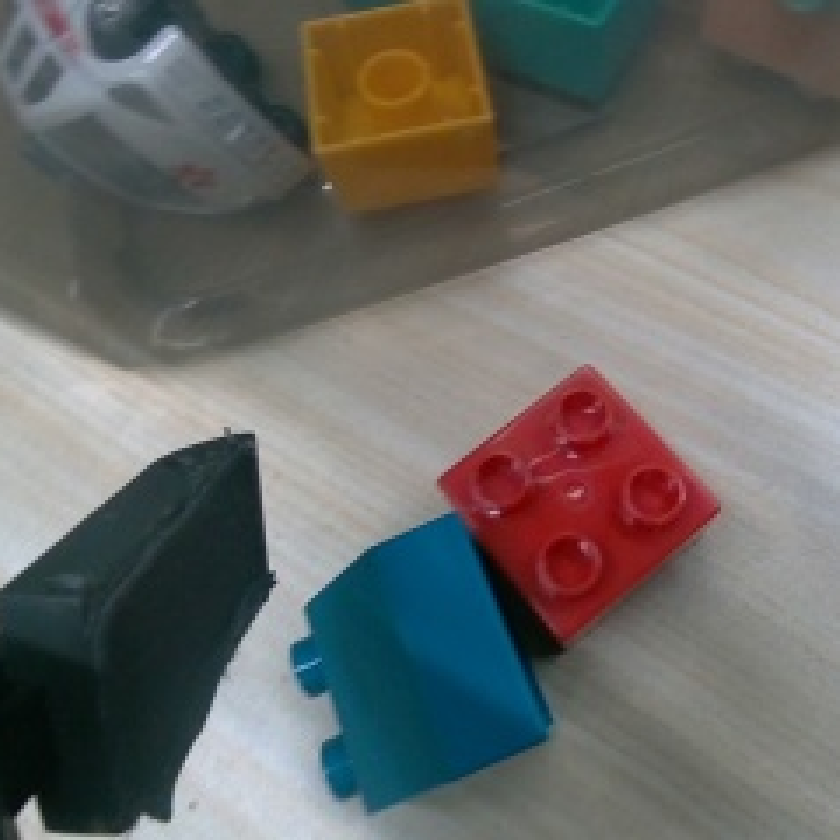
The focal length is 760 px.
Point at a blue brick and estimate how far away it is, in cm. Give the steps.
Location: (421, 680)
Opposite edges: (359, 559), (452, 778)
Span in the image = √((452 - 359)² + (778 - 559)²) = 238 px
Physical span ≈ 3.1 cm
Distance = focal length × physical span / span in the image = 760 × 3.1 / 238 = 9.9 cm
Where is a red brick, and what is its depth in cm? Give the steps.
Location: (579, 495)
Opposite edges: (497, 565), (659, 436)
Span in the image = √((659 - 497)² + (565 - 436)²) = 207 px
Physical span ≈ 3.2 cm
Distance = focal length × physical span / span in the image = 760 × 3.2 / 207 = 11.7 cm
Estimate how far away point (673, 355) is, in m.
0.143
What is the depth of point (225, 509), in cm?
8.2
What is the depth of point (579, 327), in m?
0.147
